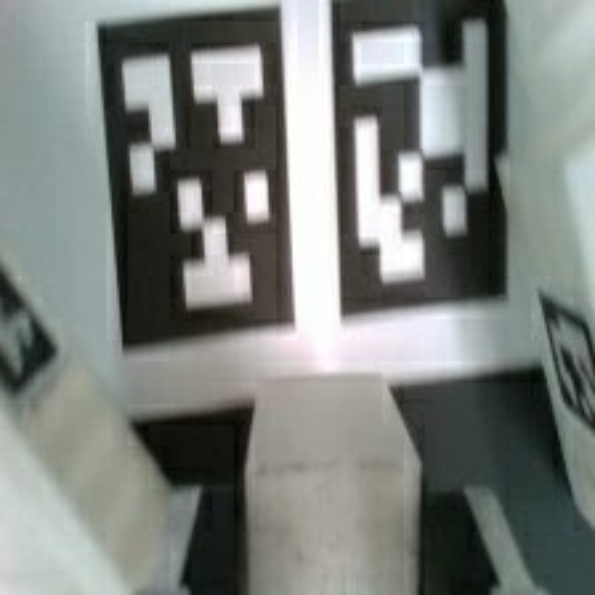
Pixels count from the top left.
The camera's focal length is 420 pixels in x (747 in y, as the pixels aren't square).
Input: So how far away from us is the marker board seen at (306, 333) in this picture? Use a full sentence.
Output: The range from the camera to the marker board seen at (306, 333) is 4.9 in.
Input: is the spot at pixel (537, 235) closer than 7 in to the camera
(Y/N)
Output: Y
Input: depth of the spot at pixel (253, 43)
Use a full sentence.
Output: The spot at pixel (253, 43) sits 4.6 in from the camera.
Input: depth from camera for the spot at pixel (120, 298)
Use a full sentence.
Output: The spot at pixel (120, 298) has a depth from the camera of 4.8 in.
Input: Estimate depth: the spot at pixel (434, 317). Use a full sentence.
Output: The spot at pixel (434, 317) sits 5.0 in from the camera.
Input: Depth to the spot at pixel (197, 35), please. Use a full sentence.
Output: The spot at pixel (197, 35) appears at a camera distance of 4.6 in.
